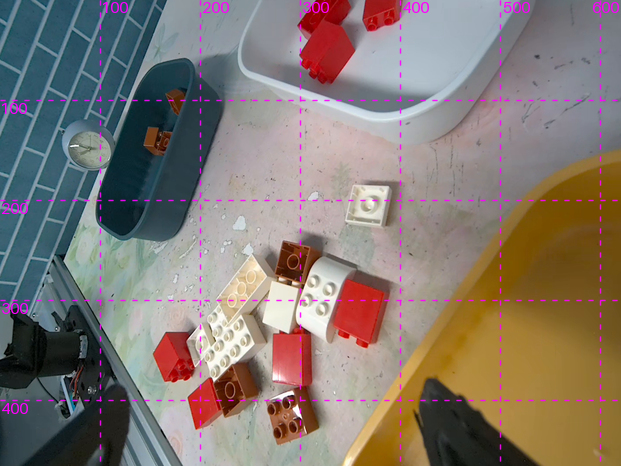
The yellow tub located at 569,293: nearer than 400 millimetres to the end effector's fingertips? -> Yes
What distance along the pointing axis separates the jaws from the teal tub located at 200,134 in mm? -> 350
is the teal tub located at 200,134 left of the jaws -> Yes
